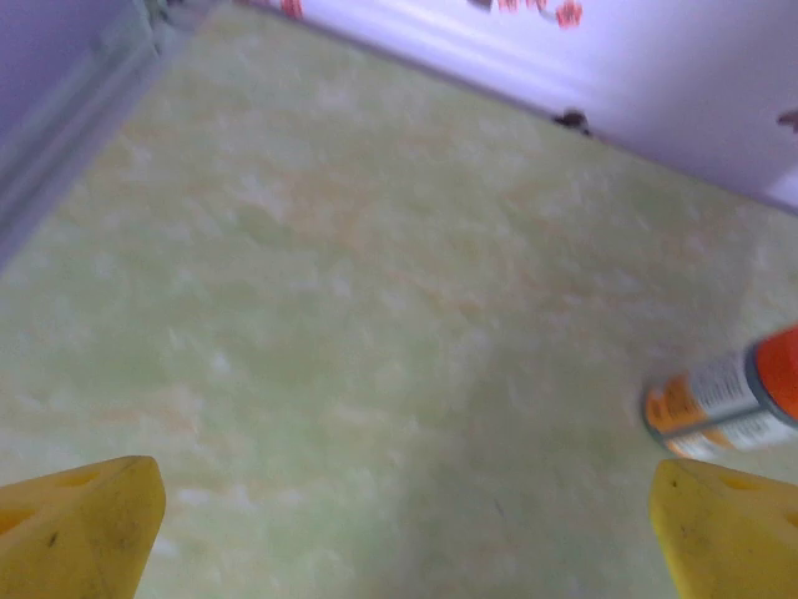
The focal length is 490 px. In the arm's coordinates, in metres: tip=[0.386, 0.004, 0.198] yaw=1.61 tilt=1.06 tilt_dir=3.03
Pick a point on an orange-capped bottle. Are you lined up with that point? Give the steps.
Orange-capped bottle: at (730, 399)
Where the gripper would land if lowered straight down: (314, 534)
Gap right in the picture ≈ 0.214 m
Gap up in the picture ≈ 0.069 m
Picture right, in the arm's axes = (cos(yaw), sin(yaw)) = (cos(1.61), sin(1.61)) = (-0.039, 0.999)
Picture up, in the arm's axes = (-sin(yaw), cos(yaw)) = (-0.999, -0.039)
Move = gap right × picture right + gap up × picture up = 0.214 × (-0.039, 0.999) + 0.069 × (-0.999, -0.039) = (-0.077, 0.211) m
Target = tip + move = (0.386, 0.004) + (-0.077, 0.211) = (0.309, 0.215) m
Length of the move = √((-0.077)² + 0.211²) = 0.225 m
Lined up (within 0.02 m)? 0.225 ≥ 0.02, so no
